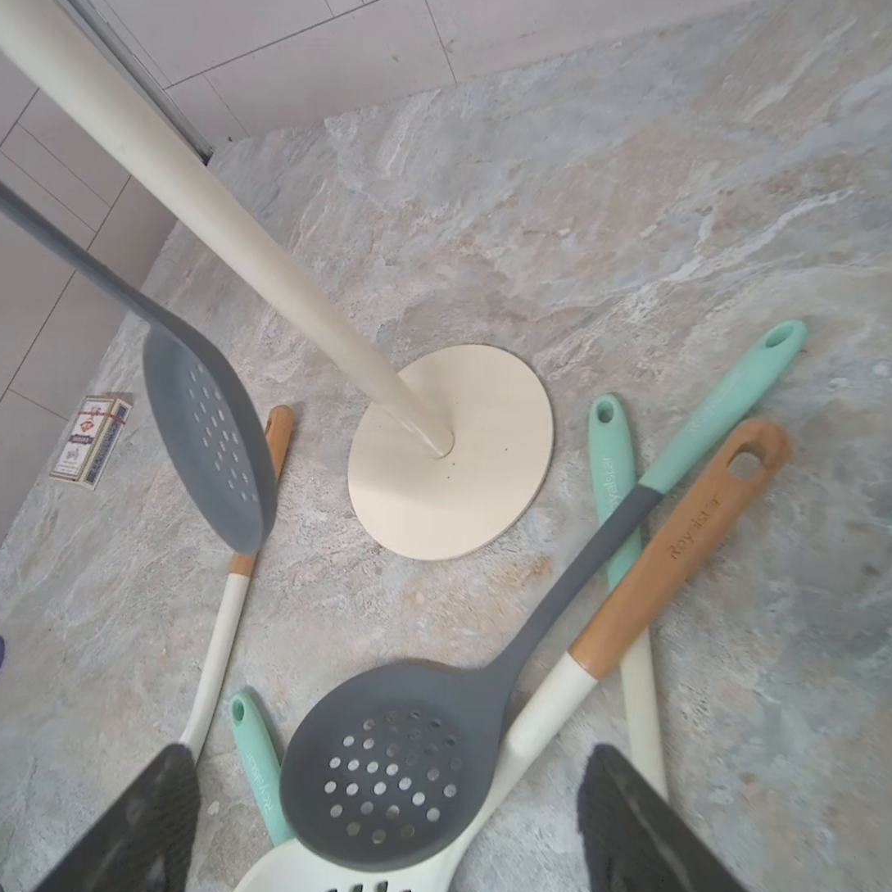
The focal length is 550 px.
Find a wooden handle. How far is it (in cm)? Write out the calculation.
Position in the image: (722, 493)
Endpoints: (581, 665), (777, 425)
Span in pixels = sqrt((777 - 581)^2 + (665 - 425)^2) = 310 px
Real span ≈ 12.7 cm
Distance = focal length * real span / span in pixels = 550 * 12.7 / 310 = 22.5 cm
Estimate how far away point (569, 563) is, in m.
0.295
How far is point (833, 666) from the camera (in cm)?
22.4
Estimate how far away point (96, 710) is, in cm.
43.1
